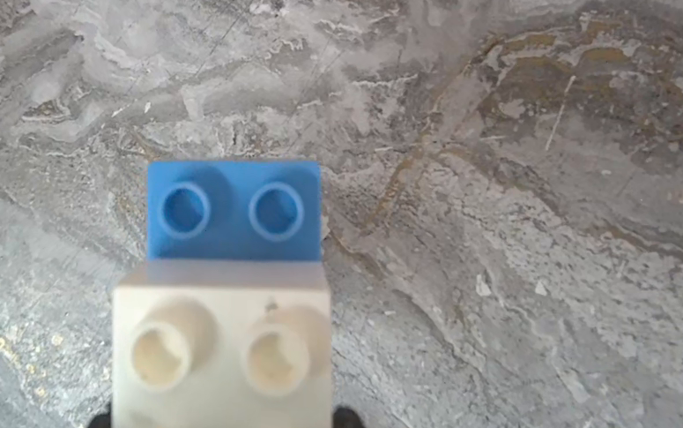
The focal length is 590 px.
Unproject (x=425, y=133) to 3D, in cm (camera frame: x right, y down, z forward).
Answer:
(2.9, -2.8, 22.3)

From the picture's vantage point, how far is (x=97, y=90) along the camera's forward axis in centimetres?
21.2

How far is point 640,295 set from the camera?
236mm

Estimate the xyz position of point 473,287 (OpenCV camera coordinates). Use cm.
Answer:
(4.5, 2.2, 23.1)

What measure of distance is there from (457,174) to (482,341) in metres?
0.056

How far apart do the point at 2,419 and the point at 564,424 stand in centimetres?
20.8

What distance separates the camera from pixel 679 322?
0.238m

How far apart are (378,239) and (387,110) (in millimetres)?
44

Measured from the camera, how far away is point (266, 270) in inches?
3.82

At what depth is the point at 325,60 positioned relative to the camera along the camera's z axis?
21.7 cm

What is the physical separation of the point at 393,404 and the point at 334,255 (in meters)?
0.054

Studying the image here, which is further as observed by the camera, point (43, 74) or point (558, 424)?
point (558, 424)

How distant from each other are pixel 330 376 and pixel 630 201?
17.6 cm

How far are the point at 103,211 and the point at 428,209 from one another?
0.122 metres

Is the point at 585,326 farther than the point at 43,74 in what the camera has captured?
Yes

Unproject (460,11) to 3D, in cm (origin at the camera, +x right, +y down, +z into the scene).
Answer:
(4.2, -6.9, 21.9)

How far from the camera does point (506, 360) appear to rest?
0.771ft

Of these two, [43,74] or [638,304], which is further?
[638,304]

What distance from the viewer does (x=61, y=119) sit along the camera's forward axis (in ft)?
0.695

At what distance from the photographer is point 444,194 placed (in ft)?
0.743

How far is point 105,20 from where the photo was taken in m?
0.208
